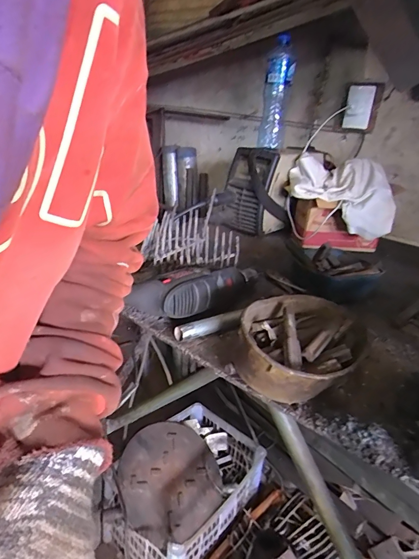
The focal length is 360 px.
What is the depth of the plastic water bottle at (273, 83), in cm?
95.8
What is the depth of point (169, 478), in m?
1.046
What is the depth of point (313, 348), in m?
0.431
